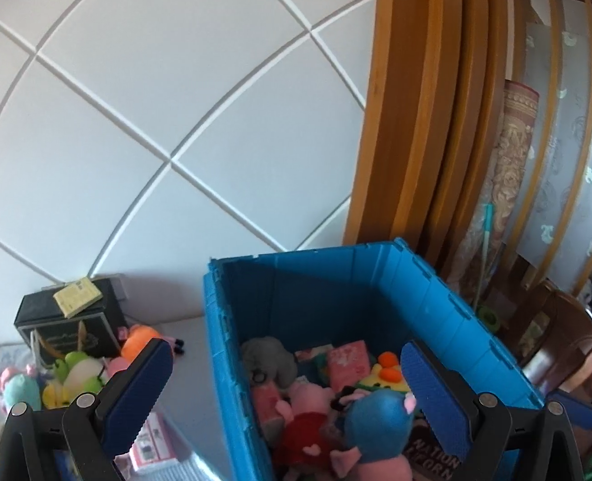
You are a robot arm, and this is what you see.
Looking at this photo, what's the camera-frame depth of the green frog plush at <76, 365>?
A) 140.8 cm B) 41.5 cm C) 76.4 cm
B
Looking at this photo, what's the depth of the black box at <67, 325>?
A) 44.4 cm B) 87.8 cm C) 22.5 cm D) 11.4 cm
A
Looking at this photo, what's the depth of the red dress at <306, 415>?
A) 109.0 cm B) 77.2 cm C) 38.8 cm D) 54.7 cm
C
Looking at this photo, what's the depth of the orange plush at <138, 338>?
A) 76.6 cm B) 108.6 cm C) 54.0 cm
C
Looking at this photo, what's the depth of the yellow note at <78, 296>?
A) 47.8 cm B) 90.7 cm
A
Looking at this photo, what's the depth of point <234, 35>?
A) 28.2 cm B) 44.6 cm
B
